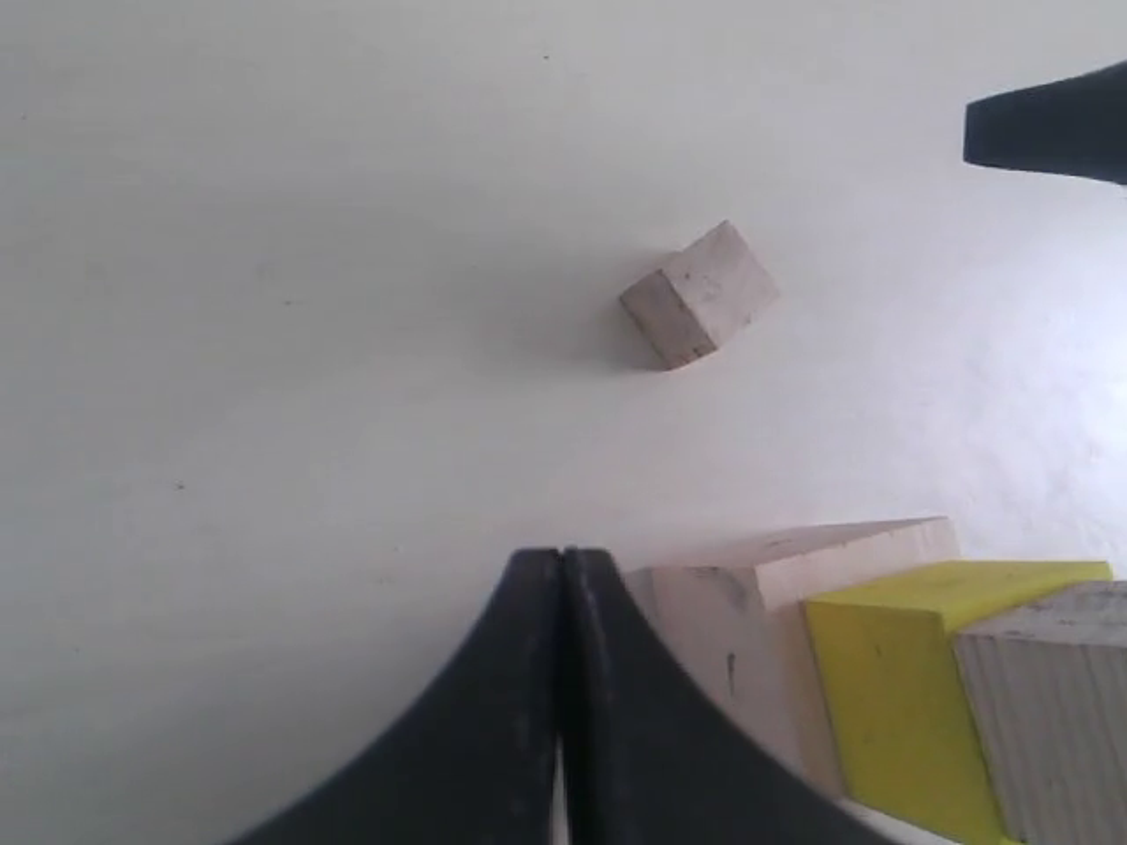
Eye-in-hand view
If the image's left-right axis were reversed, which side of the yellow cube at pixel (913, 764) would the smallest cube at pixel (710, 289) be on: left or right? right
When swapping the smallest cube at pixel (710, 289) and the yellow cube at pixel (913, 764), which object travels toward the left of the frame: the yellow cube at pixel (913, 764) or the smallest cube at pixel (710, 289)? the yellow cube
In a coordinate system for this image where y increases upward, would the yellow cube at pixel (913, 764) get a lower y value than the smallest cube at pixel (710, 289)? yes
